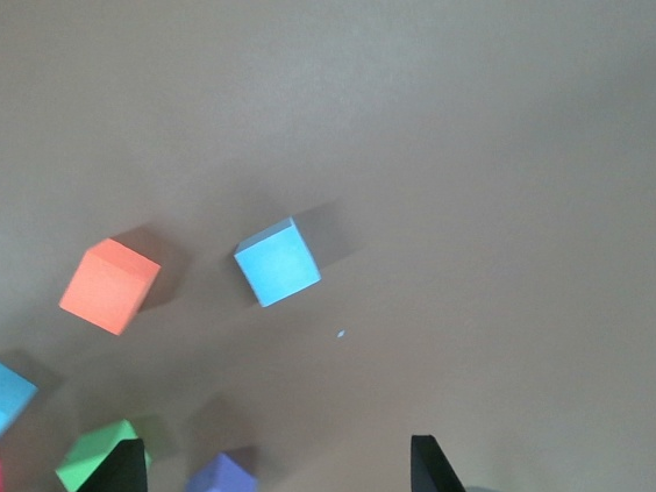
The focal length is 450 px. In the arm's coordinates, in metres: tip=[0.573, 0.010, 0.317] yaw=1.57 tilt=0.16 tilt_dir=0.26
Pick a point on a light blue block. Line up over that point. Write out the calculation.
Light blue block: at (276, 261)
Spot straight below the gripper: (281, 269)
Gap right in the picture ≈ -0.005 m
Gap up in the picture ≈ 0.008 m
Picture right, in the arm's axes = (cos(yaw), sin(yaw)) = (cos(1.57), sin(1.57)) = (0.001, 1.000)
Picture up, in the arm's axes = (-sin(yaw), cos(yaw)) = (-1.000, 0.001)
Move = gap right * picture right + gap up * picture up = -0.005 * (0.001, 1.000) + 0.008 * (-1.000, 0.001) = (-0.008, -0.005) m
Target = tip + move = (0.573, 0.010) + (-0.008, -0.005) = (0.565, 0.005) m
Length of the move = sqrt((-0.008)^2 + (-0.005)^2) = 0.009 m
Already lined up (within 0.02 m)? 0.009 < 0.02, so yes
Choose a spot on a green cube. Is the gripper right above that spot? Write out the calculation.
Green cube: at (90, 450)
Spot straight below the gripper: (281, 269)
Gap right in the picture ≈ -0.213 m
Gap up in the picture ≈ -0.202 m
Picture right, in the arm's axes = (cos(yaw), sin(yaw)) = (cos(1.57), sin(1.57)) = (0.001, 1.000)
Picture up, in the arm's axes = (-sin(yaw), cos(yaw)) = (-1.000, 0.001)
Move = gap right * picture right + gap up * picture up = -0.213 * (0.001, 1.000) + (-0.202) * (-1.000, 0.001) = (0.202, -0.213) m
Target = tip + move = (0.573, 0.010) + (0.202, -0.213) = (0.775, -0.203) m
Length of the move = sqrt(0.202^2 + (-0.213)^2) = 0.294 m
Lined up (within 0.02 m)? 0.294 >= 0.02, so no
